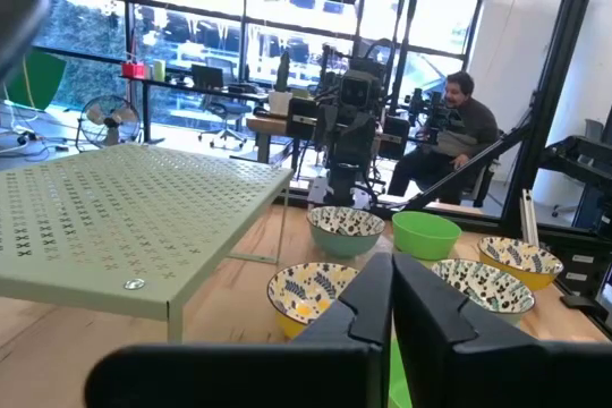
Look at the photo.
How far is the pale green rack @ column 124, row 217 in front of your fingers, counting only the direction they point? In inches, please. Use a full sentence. The forward distance from the fingertips along the gripper's axis to the pale green rack @ column 124, row 217 is 5.9 inches.
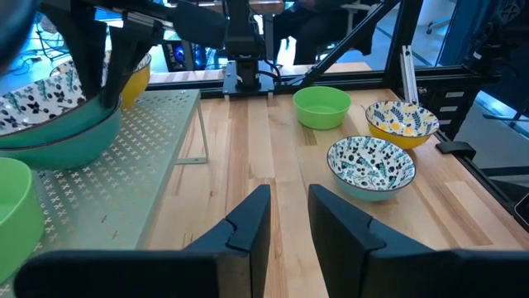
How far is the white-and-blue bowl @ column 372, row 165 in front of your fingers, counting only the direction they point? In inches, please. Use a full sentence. The forward distance from the fingertips along the gripper's axis to the white-and-blue bowl @ column 372, row 165 is 11.9 inches.
